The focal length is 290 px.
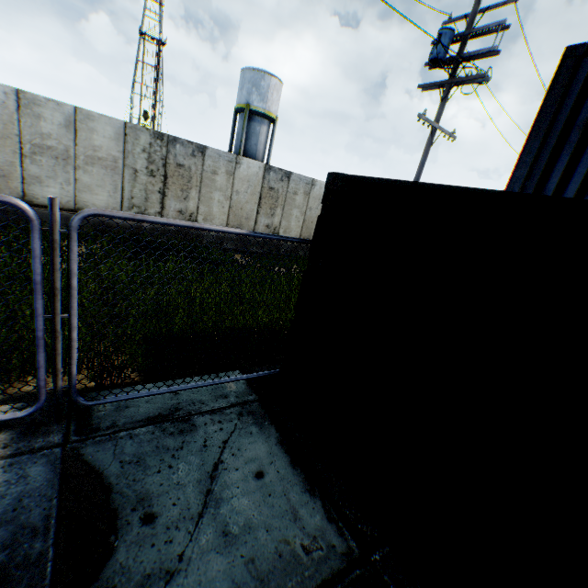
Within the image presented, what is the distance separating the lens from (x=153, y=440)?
303 cm

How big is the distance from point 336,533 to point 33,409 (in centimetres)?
303

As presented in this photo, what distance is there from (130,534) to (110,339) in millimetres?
2880

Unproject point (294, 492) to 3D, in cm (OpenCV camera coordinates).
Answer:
(0, 193, 285)

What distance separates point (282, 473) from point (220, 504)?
684 millimetres

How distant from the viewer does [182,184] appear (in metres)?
10.5

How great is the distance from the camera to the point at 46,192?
865cm

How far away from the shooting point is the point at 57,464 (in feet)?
8.49

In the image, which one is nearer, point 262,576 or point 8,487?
point 262,576

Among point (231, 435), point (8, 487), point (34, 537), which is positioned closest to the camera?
point (34, 537)

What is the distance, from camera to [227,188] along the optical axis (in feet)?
37.4

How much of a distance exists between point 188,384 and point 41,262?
2017 mm

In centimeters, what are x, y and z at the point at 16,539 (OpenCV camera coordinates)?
(-194, 171, 205)

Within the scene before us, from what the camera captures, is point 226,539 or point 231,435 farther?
point 231,435

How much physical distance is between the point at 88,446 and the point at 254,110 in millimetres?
30855

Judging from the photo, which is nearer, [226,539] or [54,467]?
[226,539]

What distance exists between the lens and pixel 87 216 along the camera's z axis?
96.5 inches

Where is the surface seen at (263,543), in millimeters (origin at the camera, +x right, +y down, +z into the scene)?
(-249, 2018, 2379)

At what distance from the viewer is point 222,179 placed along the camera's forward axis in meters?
11.2

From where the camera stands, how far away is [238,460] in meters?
3.04

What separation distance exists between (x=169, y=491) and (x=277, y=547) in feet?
3.39

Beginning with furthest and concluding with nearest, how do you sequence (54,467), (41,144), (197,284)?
(41,144) → (197,284) → (54,467)

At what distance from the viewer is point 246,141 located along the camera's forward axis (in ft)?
93.8
